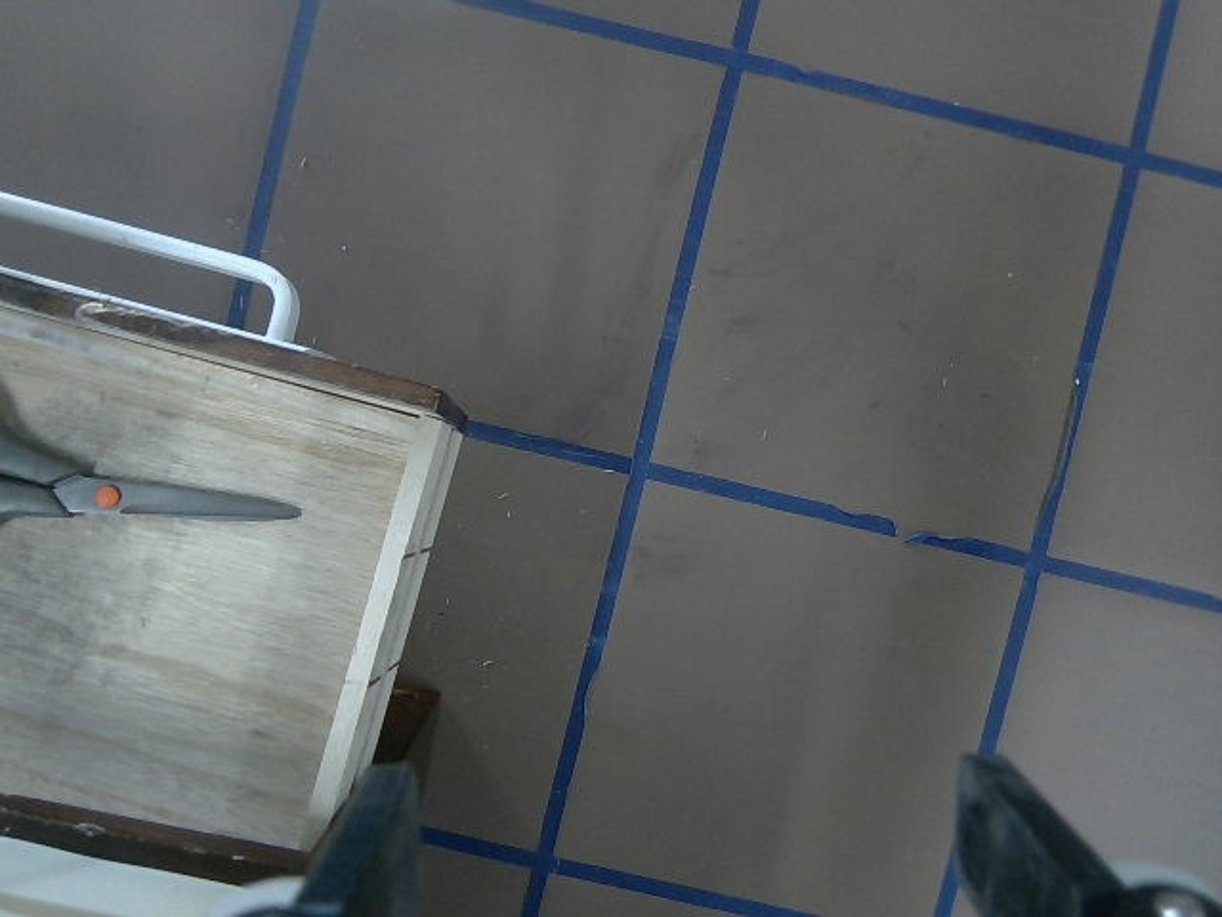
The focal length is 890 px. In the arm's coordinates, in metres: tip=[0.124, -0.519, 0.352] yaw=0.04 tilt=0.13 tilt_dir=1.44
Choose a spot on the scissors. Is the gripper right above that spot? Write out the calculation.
Scissors: at (41, 486)
Where the gripper would land: (629, 574)
Error right in the picture: about -0.259 m
Error up in the picture: about 0.058 m
Picture right, in the arm's axes = (cos(yaw), sin(yaw)) = (cos(0.04), sin(0.04)) = (0.999, 0.040)
Picture up, in the arm's axes = (-sin(yaw), cos(yaw)) = (-0.040, 0.999)
Move = error right * picture right + error up * picture up = -0.259 * (0.999, 0.040) + 0.058 * (-0.040, 0.999) = (-0.261, 0.048) m
Target = tip + move = (0.124, -0.519) + (-0.261, 0.048) = (-0.137, -0.471) m
Distance to move = sqrt((-0.261)^2 + 0.048^2) = 0.265 m
Lined up (within 0.02 m)? 0.265 >= 0.02, so no
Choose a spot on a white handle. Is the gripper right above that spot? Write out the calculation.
White handle: at (31, 211)
Where the gripper would land: (629, 574)
Error right in the picture: about -0.247 m
Error up in the picture: about 0.172 m
Picture right, in the arm's axes = (cos(yaw), sin(yaw)) = (cos(0.04), sin(0.04)) = (0.999, 0.040)
Picture up, in the arm's axes = (-sin(yaw), cos(yaw)) = (-0.040, 0.999)
Move = error right * picture right + error up * picture up = -0.247 * (0.999, 0.040) + 0.172 * (-0.040, 0.999) = (-0.254, 0.162) m
Target = tip + move = (0.124, -0.519) + (-0.254, 0.162) = (-0.130, -0.357) m
Distance to move = sqrt((-0.254)^2 + 0.162^2) = 0.301 m
Lined up (within 0.02 m)? 0.301 >= 0.02, so no
